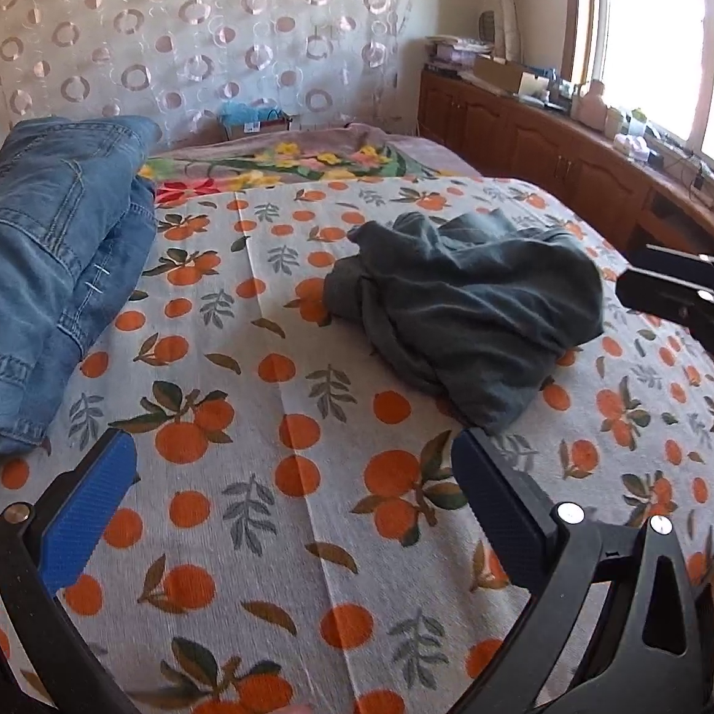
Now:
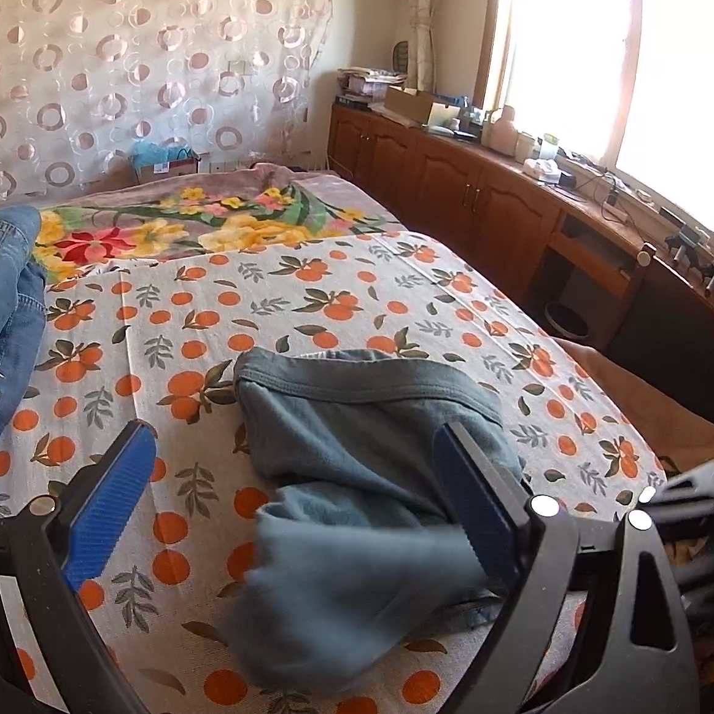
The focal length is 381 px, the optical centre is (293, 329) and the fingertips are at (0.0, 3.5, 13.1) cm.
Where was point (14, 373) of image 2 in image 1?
[121, 271]
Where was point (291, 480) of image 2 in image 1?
[436, 384]
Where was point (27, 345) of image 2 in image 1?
[137, 247]
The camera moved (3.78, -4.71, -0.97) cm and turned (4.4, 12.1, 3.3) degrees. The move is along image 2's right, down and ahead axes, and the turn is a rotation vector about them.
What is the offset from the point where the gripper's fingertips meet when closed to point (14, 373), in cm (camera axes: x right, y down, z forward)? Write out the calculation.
In image 1: (121, 271)
Lens distortion: too large to triangulate
Depth by eye: about 22.7 cm
Right of the camera: about -20.9 cm
Down from the camera: about 3.3 cm
Offset = (right, down, depth) - fingertips = (-20.9, 3.3, 22.7) - (0.0, 3.5, 13.1) = (-20.9, -0.2, 9.6) cm
Between the fingers? no
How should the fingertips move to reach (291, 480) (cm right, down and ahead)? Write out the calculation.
In image 1: (436, 384)
Lens distortion: too large to triangulate
Depth by eye: about 21.1 cm
Right of the camera: about -0.1 cm
Down from the camera: about 8.9 cm
Offset = (right, down, depth) - fingertips = (-0.1, 8.9, 21.1) - (0.0, 3.5, 13.1) = (-0.1, 5.4, 8.0) cm
Between the fingers? no
